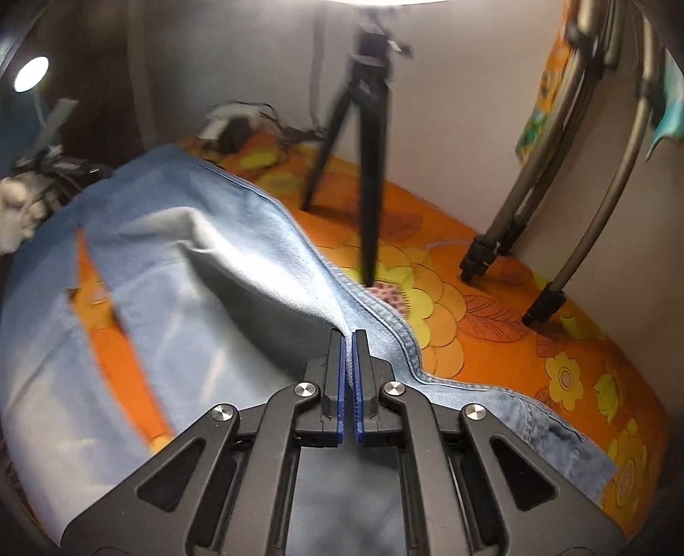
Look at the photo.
**Question:** What's the camera depth reading for the orange flowered bedcover at column 535, row 364? A rough figure will do. Tell me briefly.
**Answer:** 19 cm.

**Question:** What's the camera depth reading for the point at column 162, row 232? A rough figure will do. Tell me briefly.
**Answer:** 23 cm.

**Question:** What's the camera depth reading for the point at column 148, row 235? A rough figure will do. Tell me briefly.
**Answer:** 23 cm.

**Question:** What's the camera depth reading for the point at column 455, row 341? A rough figure will do. Tell me briefly.
**Answer:** 21 cm.

**Question:** What's the camera depth reading for the point at column 268, row 158? A rough figure will do. Tell me briefly.
**Answer:** 40 cm.

